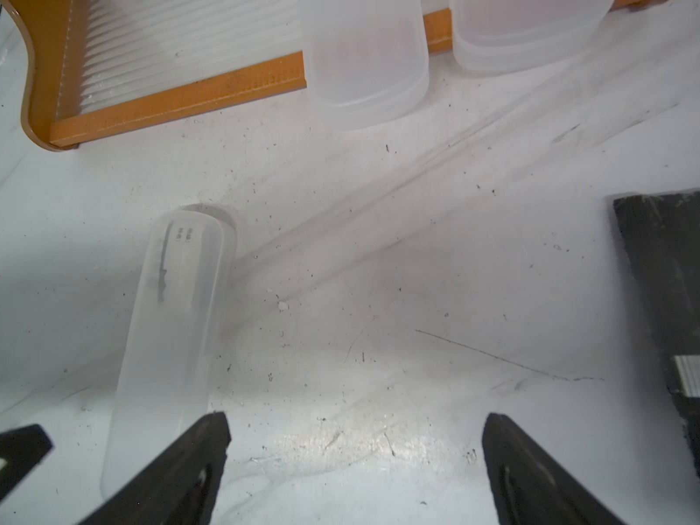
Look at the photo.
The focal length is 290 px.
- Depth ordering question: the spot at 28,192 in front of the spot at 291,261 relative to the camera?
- No
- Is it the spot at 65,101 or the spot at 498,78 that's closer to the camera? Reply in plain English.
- Closer: the spot at 498,78
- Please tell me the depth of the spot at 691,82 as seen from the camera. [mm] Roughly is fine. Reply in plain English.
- The camera is 155 millimetres from the spot at 691,82.
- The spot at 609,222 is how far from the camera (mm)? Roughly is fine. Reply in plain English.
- Its depth is about 159 millimetres.
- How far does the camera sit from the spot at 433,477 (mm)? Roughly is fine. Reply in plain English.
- Somewhere near 171 millimetres.
